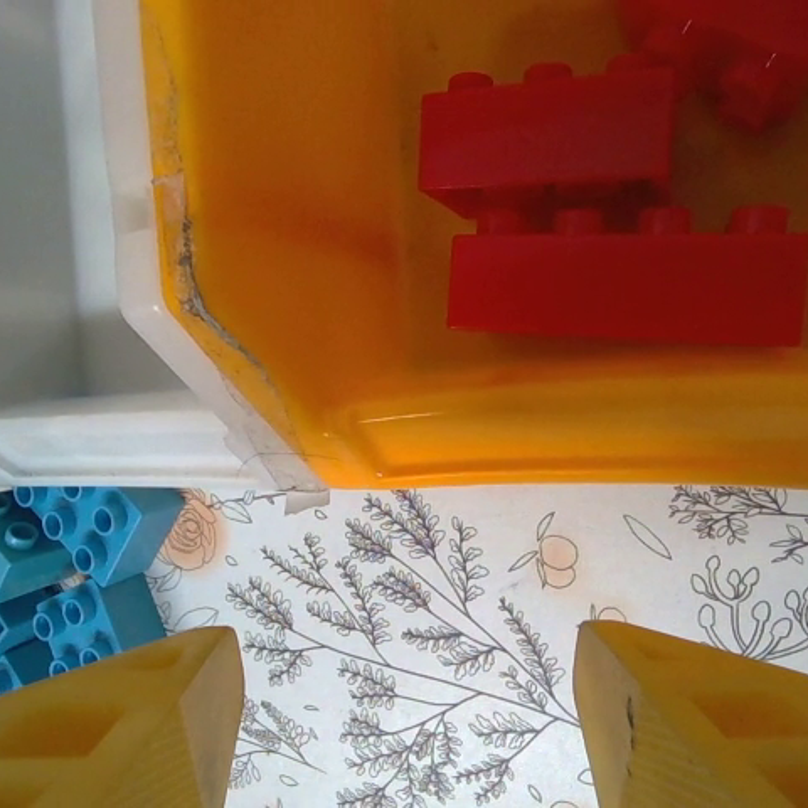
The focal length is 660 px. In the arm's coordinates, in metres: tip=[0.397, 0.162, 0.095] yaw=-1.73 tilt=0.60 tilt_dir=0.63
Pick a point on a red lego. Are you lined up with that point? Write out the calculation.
Red lego: at (662, 285)
Spot straight below the gripper: (542, 534)
Offset right in the picture ≈ 0.031 m
Offset up in the picture ≈ 0.055 m
Picture right, in the arm's axes = (cos(yaw), sin(yaw)) = (cos(-1.73), sin(-1.73)) = (-0.159, -0.987)
Picture up, in the arm's axes = (-sin(yaw), cos(yaw)) = (0.987, -0.159)
Move = offset right * picture right + offset up * picture up = 0.031 * (-0.159, -0.987) + 0.055 * (0.987, -0.159) = (0.049, -0.039) m
New position = tip + move = (0.397, 0.162) + (0.049, -0.039) = (0.446, 0.123) m
Distance to move = sqrt(0.049^2 + (-0.039)^2) = 0.063 m
Lined up (within 0.02 m)? 0.063 >= 0.02, so no
